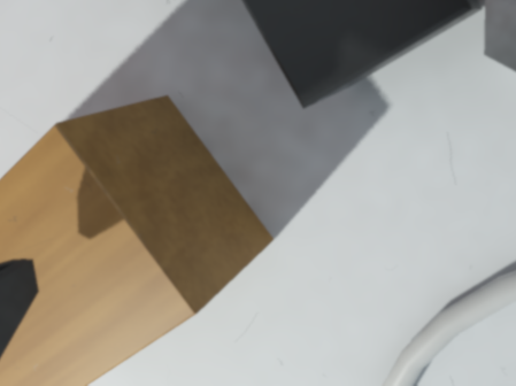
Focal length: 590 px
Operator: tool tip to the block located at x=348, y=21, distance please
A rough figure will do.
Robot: Around 5cm
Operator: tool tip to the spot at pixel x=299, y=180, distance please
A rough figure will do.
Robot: Around 4cm
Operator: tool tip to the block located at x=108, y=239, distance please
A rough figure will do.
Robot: Around 4cm
